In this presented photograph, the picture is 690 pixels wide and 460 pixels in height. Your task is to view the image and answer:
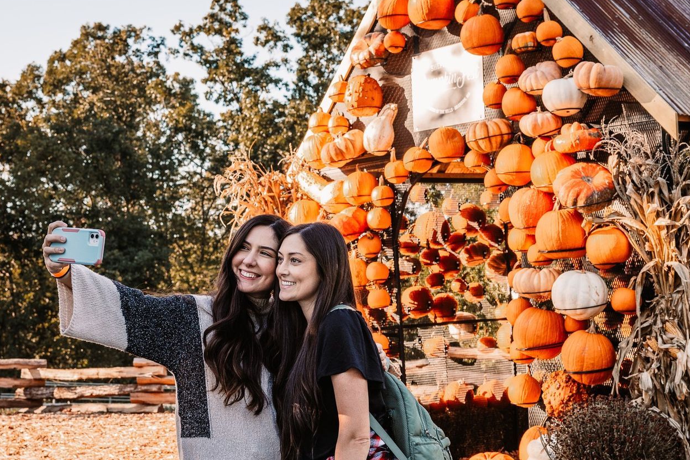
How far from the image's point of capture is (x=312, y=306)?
281cm

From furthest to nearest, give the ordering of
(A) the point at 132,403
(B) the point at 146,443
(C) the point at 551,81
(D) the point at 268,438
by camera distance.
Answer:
1. (A) the point at 132,403
2. (B) the point at 146,443
3. (C) the point at 551,81
4. (D) the point at 268,438

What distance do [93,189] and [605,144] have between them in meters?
17.7

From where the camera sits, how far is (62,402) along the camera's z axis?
14.6 m

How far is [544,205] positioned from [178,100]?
18507 millimetres

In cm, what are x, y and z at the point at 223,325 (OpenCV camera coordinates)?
(-38, 29, 278)

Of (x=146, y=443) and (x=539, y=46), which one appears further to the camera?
(x=146, y=443)

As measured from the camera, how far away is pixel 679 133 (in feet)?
17.2

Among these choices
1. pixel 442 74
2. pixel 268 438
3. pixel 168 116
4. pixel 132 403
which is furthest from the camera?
pixel 168 116

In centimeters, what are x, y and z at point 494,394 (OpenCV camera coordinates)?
(139, 154, 847)

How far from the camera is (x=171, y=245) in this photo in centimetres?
2412

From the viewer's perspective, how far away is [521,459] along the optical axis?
614 cm

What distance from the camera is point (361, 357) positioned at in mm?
2594

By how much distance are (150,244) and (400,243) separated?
525 inches

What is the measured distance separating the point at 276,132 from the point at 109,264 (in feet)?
16.2

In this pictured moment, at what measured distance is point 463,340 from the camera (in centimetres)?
968

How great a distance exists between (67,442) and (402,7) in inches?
274

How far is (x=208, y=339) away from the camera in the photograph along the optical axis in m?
2.79

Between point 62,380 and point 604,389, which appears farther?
point 62,380

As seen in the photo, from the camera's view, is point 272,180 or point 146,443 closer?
point 272,180

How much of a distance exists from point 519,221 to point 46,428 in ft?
27.8

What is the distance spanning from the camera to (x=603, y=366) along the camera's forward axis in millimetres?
5397

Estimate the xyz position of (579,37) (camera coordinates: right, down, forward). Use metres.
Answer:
(1.50, -1.23, 5.81)
